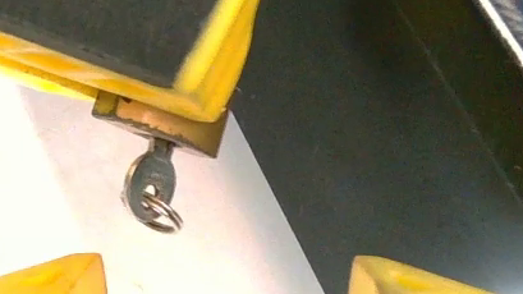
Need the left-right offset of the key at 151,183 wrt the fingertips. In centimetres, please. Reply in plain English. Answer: Probably 1.6cm to the left.
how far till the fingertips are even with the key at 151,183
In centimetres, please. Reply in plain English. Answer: Close to 1.5cm.
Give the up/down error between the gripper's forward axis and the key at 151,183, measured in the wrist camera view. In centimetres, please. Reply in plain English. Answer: 1.1cm up.
